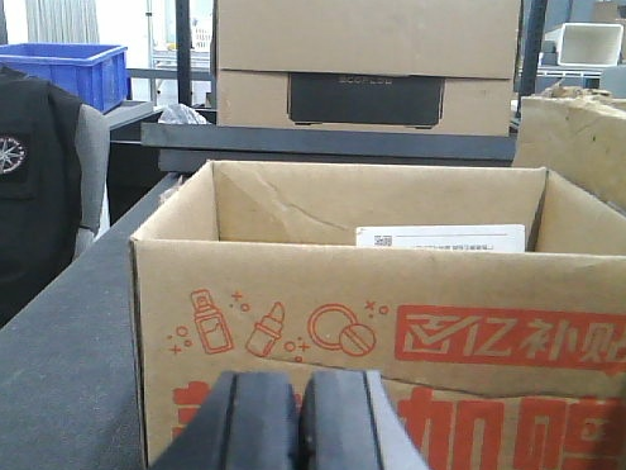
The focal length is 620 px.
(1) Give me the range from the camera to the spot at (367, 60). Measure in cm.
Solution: I'd estimate 90.2 centimetres.
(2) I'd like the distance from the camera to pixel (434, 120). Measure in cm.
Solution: Maybe 93.6 centimetres.
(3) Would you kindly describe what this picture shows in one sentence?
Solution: An open cardboard box with red printed drawings and Chinese characters sits on a dark surface in front of a gripper, with a white label visible inside it and more cardboard, a blue bin and dark clothing around it.
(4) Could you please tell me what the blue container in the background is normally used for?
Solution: It is normally used for holding, storing or carrying items.
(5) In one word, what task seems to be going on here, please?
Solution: Packing
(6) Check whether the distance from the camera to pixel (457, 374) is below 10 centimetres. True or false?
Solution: false
